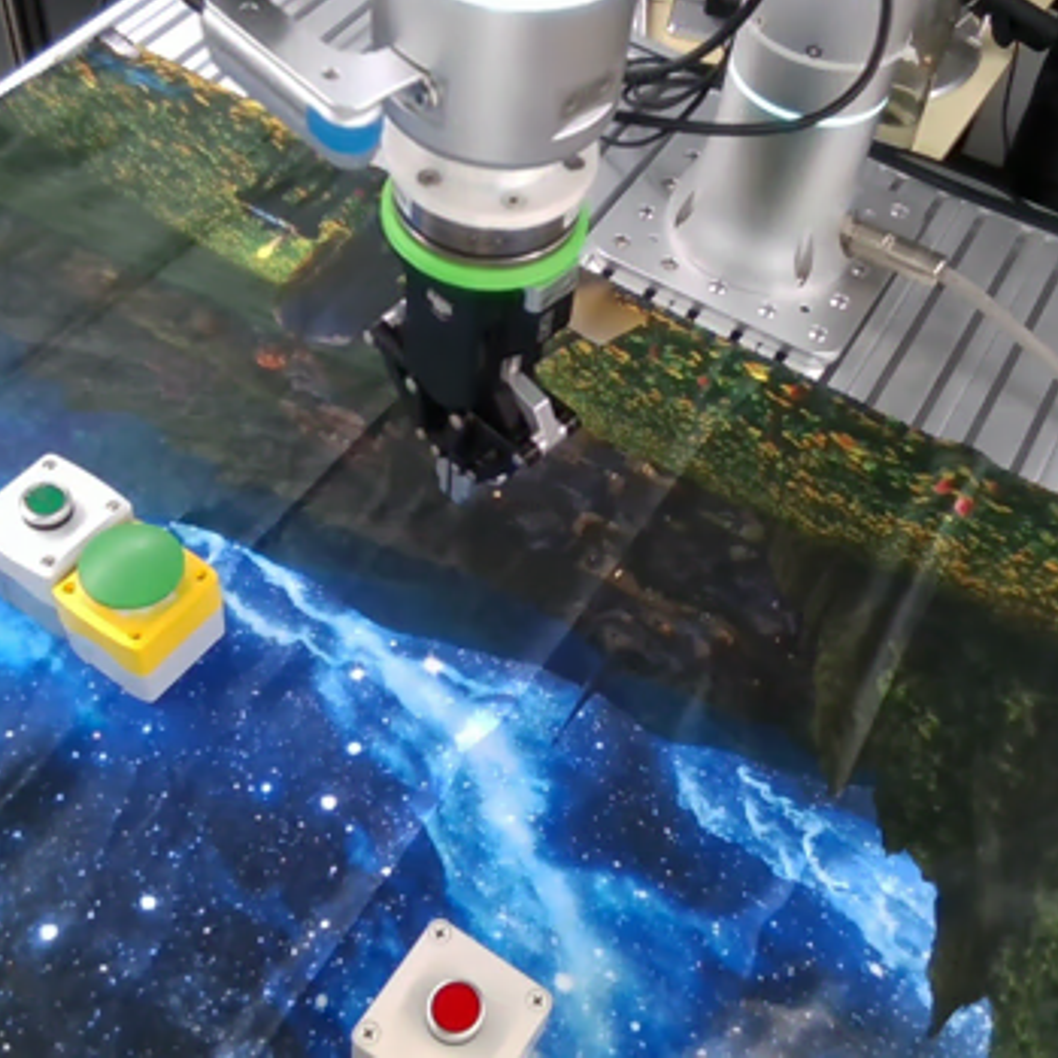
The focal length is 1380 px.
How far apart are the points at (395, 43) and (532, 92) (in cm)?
5.3
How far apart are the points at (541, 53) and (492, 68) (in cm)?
1.8
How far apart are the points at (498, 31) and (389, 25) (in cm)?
4.3
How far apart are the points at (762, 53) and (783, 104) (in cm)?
4.0
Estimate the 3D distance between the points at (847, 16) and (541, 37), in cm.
54.3
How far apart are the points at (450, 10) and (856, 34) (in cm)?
57.2
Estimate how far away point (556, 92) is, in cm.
49.7
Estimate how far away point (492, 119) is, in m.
0.502
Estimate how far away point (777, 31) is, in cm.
97.9
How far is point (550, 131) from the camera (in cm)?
51.1
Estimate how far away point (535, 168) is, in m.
0.523
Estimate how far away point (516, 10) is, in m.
0.475
